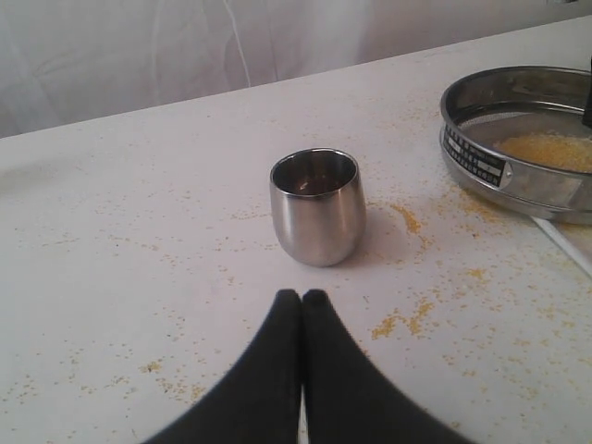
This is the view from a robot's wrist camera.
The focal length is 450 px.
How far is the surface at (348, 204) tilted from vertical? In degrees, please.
4
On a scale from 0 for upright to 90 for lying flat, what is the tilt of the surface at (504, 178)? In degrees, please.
3
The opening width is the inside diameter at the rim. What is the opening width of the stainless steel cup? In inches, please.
2.4
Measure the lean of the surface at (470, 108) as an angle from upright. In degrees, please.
4
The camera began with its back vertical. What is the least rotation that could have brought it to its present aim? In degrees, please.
37
